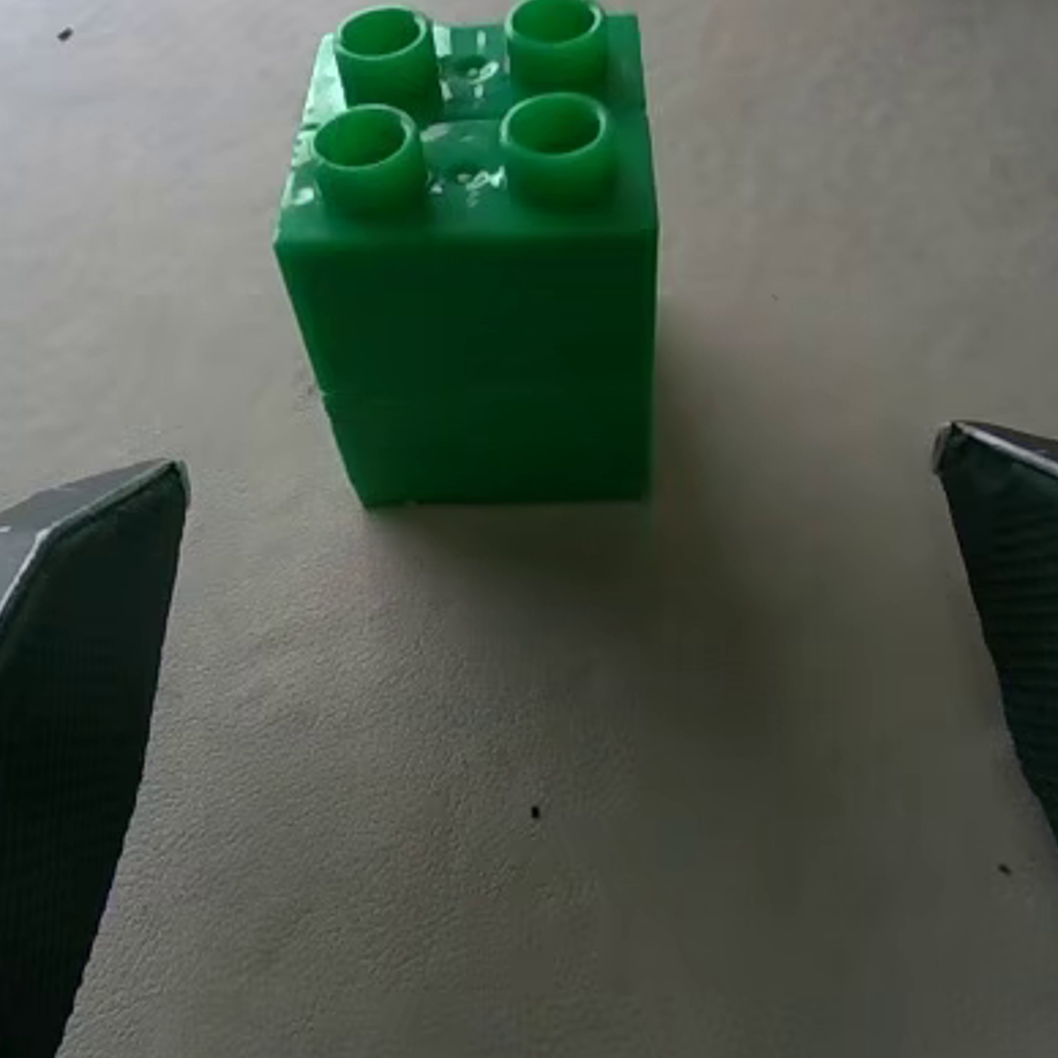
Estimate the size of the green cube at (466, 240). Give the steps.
True span ≈ 4.8 cm
Edge pixels: (462, 24), (471, 501)
Span in pixels = sqrt((471 - 462)^2 + (501 - 24)^2) = 477 px
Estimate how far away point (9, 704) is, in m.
0.066
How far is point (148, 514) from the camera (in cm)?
9.2
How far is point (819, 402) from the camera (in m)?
0.115
